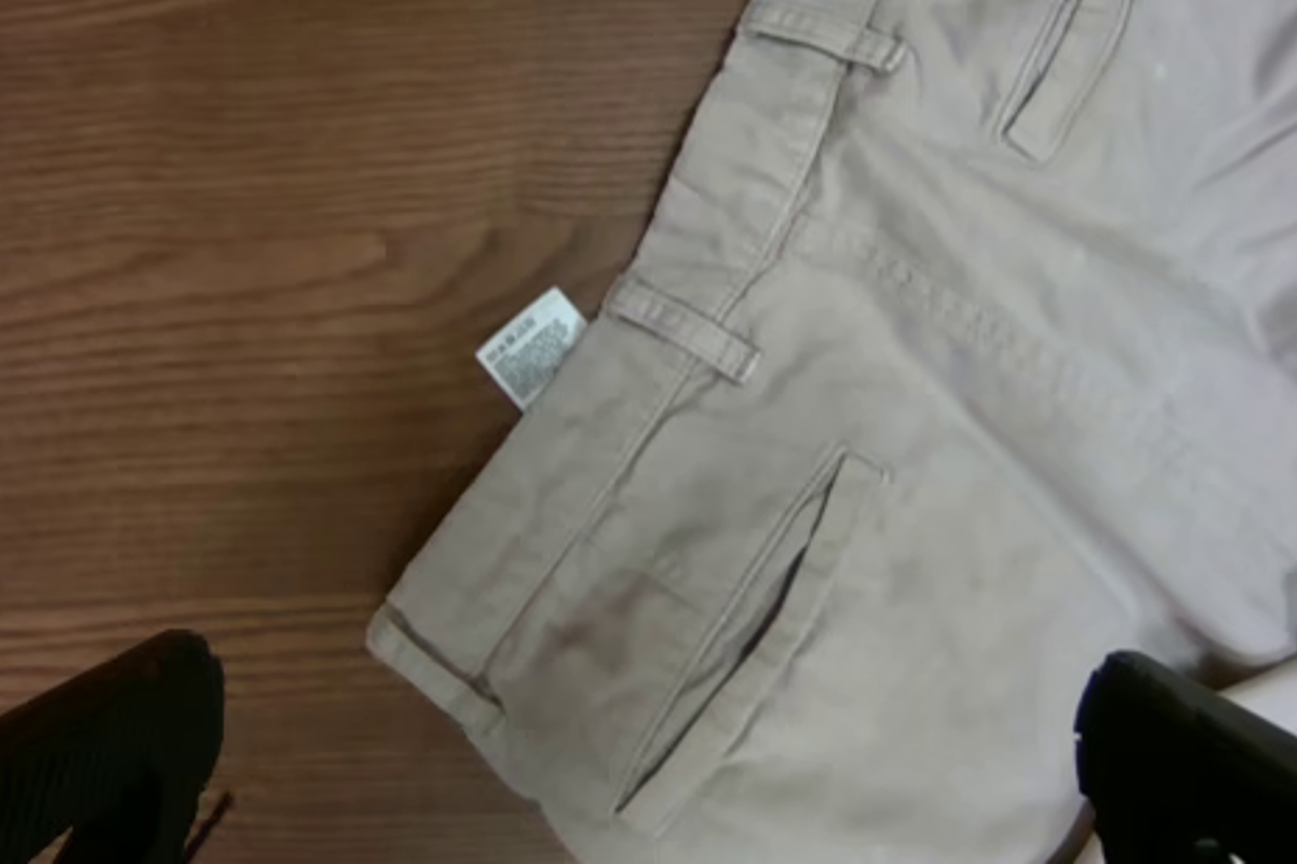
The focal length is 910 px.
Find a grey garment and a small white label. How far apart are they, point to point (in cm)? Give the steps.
Grey garment: pixel (1049, 384), depth: about 31.4 cm
Small white label: pixel (526, 348), depth: about 31.4 cm
Offset in the image plane: about 18.1 cm
Depth offset = 31.4 - 31.4 = 0.0 cm
Distance = sqrt(offset in the image plane^2 + depth offset^2) = sqrt(18.1^2 + 0.0^2) = 18.1 cm
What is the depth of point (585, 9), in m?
0.316
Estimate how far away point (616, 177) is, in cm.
31.5
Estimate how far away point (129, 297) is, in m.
0.314
